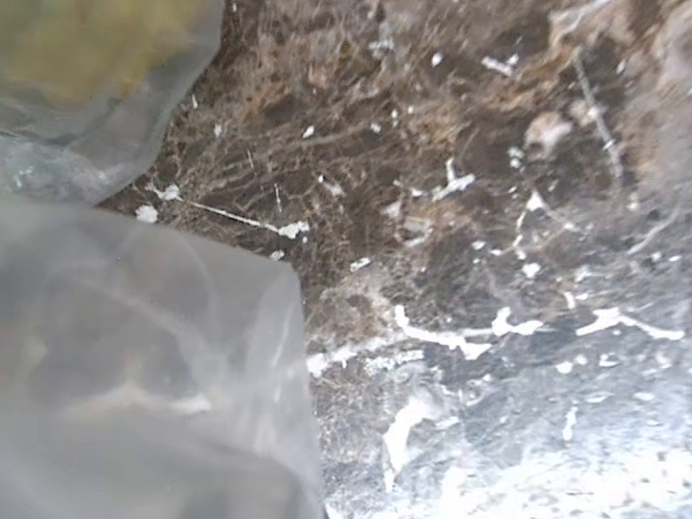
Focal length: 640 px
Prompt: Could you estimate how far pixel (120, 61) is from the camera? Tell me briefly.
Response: That's 7 inches.

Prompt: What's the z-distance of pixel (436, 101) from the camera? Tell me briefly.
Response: 9 inches.

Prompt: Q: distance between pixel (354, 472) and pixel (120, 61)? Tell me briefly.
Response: About 6 inches apart.

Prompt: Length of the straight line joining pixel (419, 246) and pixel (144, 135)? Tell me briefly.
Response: About 4 inches apart.

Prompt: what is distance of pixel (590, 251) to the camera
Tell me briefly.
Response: 9 inches, roughly.

